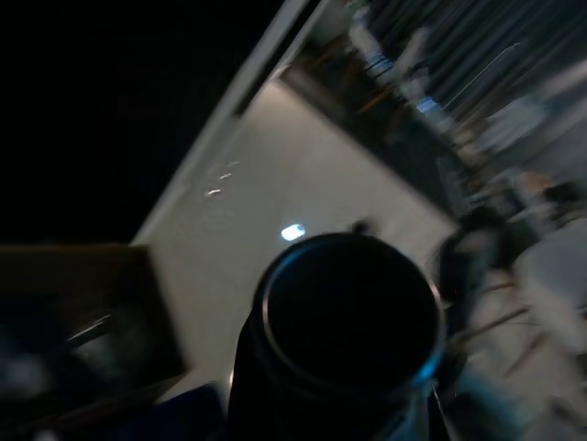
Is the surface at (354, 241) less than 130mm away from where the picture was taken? Yep.
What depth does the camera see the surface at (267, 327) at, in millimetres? 82mm.
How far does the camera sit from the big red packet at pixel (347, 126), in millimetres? Not in frame.
